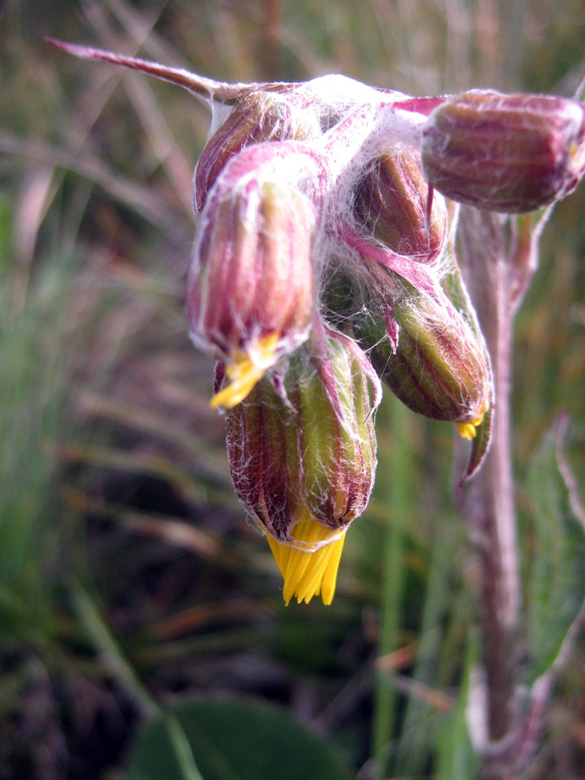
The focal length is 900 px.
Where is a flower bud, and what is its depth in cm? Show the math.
Pixel: (308, 459)
Endpoints: (287, 602), (323, 334)
Size in pixels = √((323 - 287)² + (602 - 334)²) = 270 px
Physical size ≈ 1.5 cm
Distance from the camera = focal length × physical size / size in pixels = 900 × 1.5 / 270 = 5.0 cm
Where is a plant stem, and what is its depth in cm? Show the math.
Pixel: (495, 472)
Endpoints: (486, 212), (503, 776)
Size in pixels = √((503 - 486)² + (776 - 212)²) = 564 px
Physical size ≈ 4.1 cm
Distance from the camera = focal length × physical size / size in pixels = 900 × 4.1 / 564 = 6.5 cm
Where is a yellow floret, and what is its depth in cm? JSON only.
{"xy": [309, 563], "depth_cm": 5.4}
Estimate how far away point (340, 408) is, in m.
0.05
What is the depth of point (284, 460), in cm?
5.0
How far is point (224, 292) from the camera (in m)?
0.04
